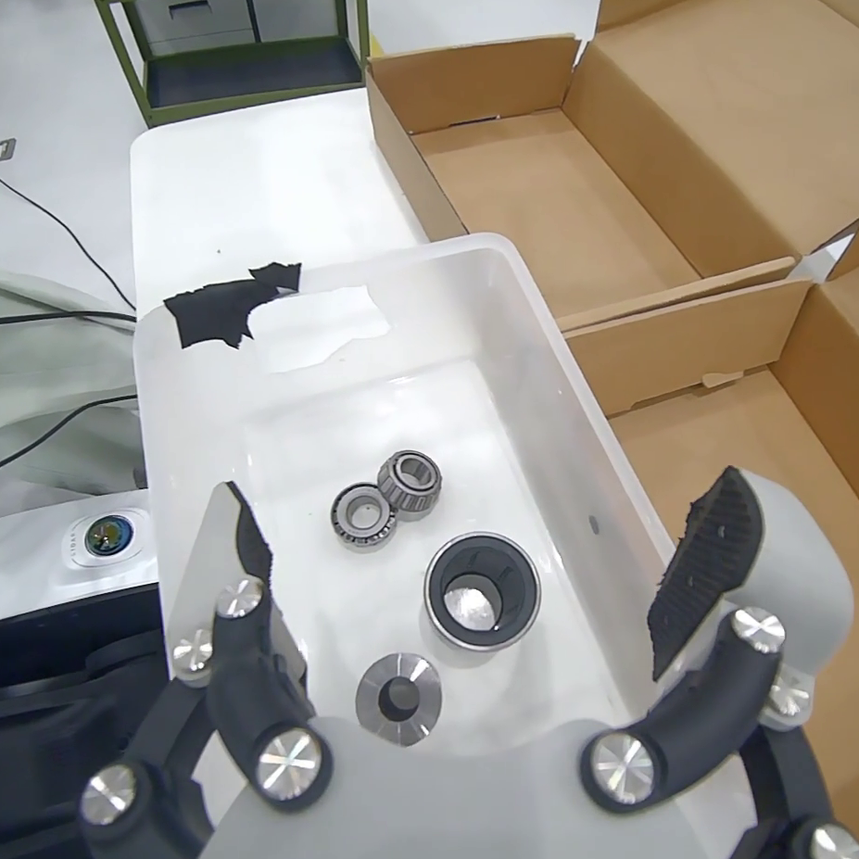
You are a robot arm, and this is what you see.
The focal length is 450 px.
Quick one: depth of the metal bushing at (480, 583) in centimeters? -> The depth is 22.8 cm.
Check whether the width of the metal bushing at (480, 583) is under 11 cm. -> yes
